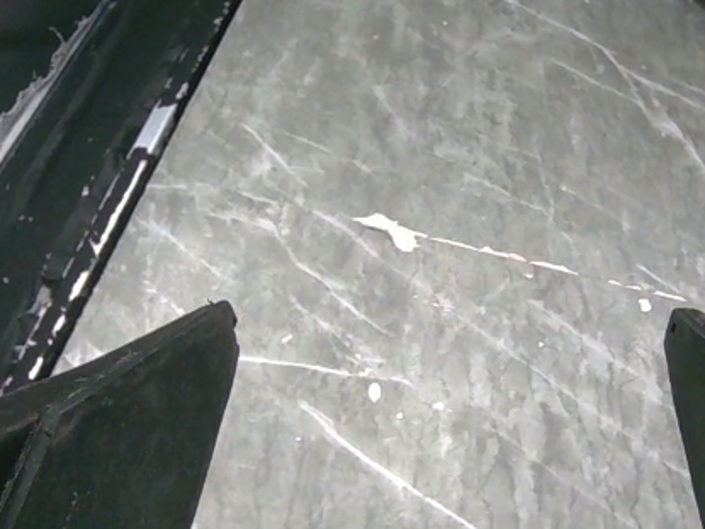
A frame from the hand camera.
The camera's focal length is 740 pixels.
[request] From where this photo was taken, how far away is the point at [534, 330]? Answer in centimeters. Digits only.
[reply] 34.9
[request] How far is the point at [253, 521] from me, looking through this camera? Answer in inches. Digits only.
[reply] 12.1
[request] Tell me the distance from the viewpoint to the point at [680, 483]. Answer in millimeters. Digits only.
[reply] 315
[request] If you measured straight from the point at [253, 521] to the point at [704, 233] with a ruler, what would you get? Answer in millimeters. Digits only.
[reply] 266
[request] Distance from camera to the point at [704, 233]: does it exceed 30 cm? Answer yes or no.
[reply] Yes
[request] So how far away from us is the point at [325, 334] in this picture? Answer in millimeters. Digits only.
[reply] 347
